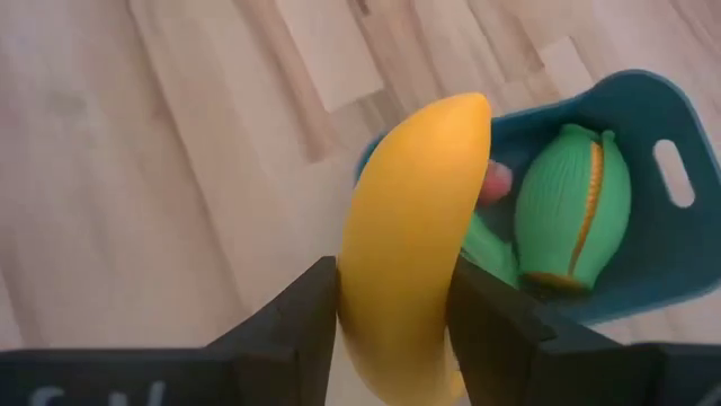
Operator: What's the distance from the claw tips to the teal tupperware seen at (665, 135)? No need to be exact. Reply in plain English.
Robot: Right now, the teal tupperware seen at (665, 135) is 0.17 m from the gripper tips.
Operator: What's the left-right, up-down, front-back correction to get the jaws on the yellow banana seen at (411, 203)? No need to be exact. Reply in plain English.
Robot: To land the fingertips on the yellow banana seen at (411, 203), translate the gripper 0.00 m to the right, 0.03 m up and 0.02 m back.
